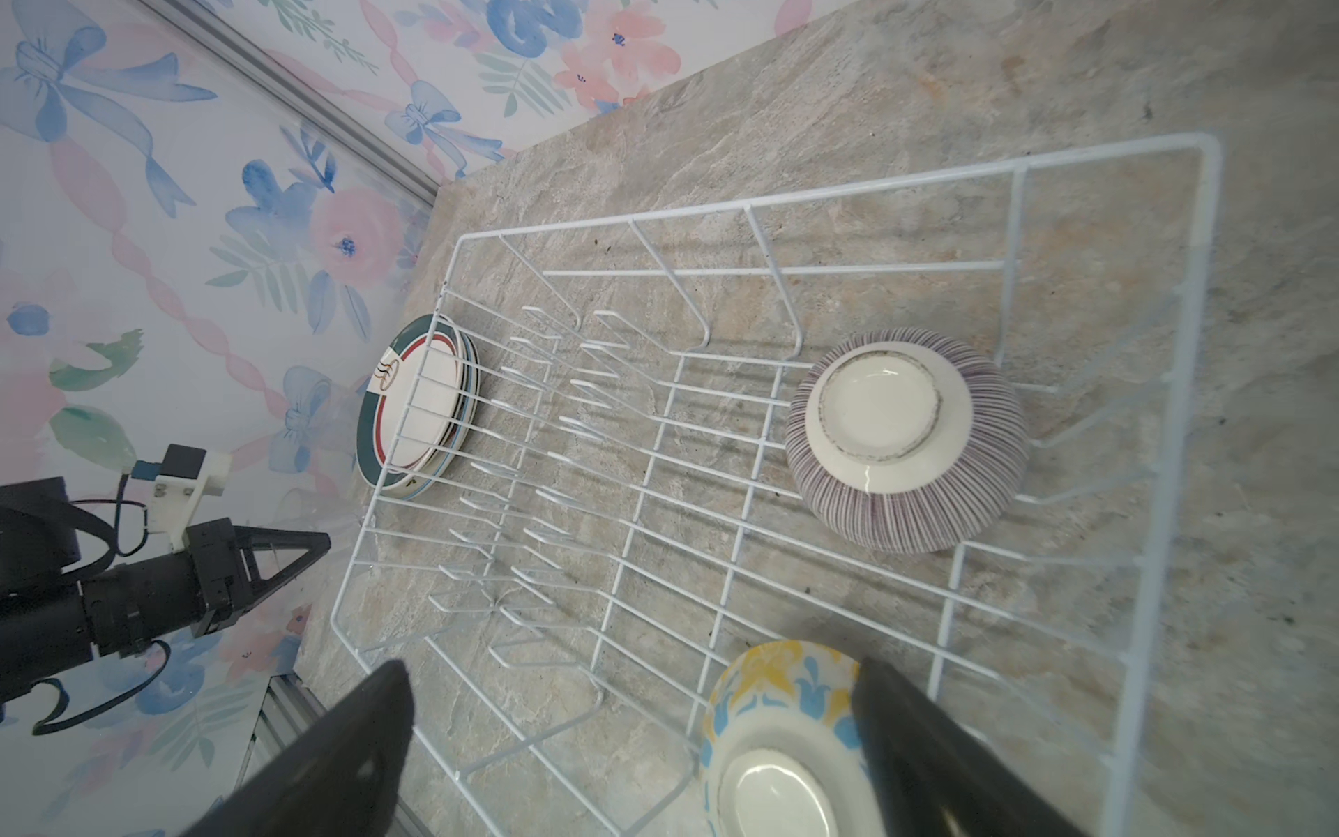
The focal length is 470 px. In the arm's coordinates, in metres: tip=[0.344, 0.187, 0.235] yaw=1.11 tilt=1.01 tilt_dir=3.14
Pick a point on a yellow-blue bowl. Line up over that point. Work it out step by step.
Yellow-blue bowl: pixel (783, 740)
Spot straight below the gripper: (854, 645)
Error right in the picture ≈ -0.021 m
Error up in the picture ≈ -0.033 m
Picture right, in the arm's axes = (cos(yaw), sin(yaw)) = (cos(1.11), sin(1.11)) = (0.445, 0.896)
Picture up, in the arm's axes = (-sin(yaw), cos(yaw)) = (-0.896, 0.445)
Move = error right × picture right + error up × picture up = -0.021 × (0.445, 0.896) + (-0.033) × (-0.896, 0.445) = (0.020, -0.034) m
New position = tip + move = (0.344, 0.187) + (0.020, -0.034) = (0.364, 0.153) m
Length of the move = √(0.020² + (-0.034)²) = 0.039 m
Lined up to begin with (within 0.02 m)? 0.039 ≥ 0.02, so no
